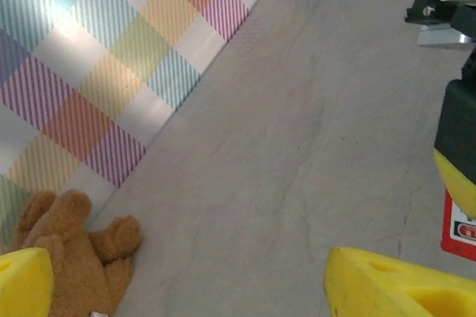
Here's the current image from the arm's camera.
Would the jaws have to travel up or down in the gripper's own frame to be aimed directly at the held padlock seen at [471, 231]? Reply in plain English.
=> It's down in the gripper's frame.
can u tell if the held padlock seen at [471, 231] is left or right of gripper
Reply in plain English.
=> Right, as far as I can tell.
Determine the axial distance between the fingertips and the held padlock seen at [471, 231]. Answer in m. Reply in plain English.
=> 0.088 m.
